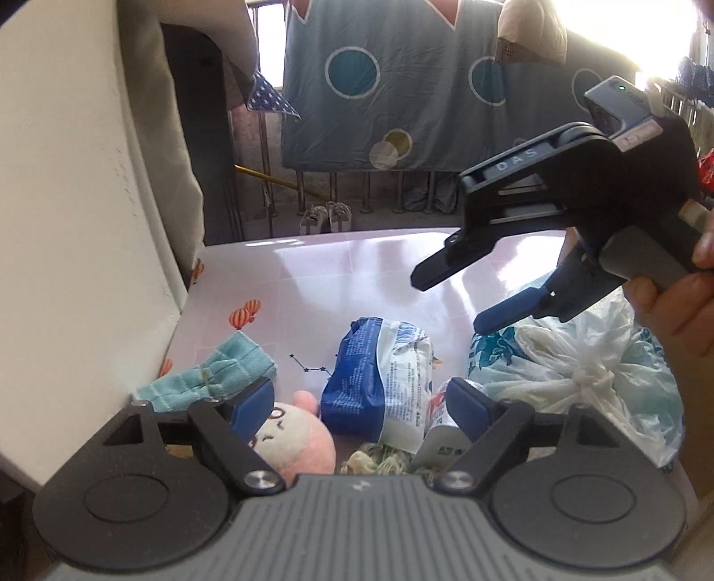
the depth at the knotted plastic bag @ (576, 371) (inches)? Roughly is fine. Its depth is about 8 in.
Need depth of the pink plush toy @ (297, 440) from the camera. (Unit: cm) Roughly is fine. It's roughly 20 cm from the lens.
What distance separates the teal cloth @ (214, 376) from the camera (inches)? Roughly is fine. Somewhere near 11 in.
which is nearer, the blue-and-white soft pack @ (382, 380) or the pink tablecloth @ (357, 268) It looks like the blue-and-white soft pack is nearer.
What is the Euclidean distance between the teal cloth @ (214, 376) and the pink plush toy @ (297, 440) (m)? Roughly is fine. Close to 0.13 m.
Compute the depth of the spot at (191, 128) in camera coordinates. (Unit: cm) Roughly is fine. It's about 49 cm away.
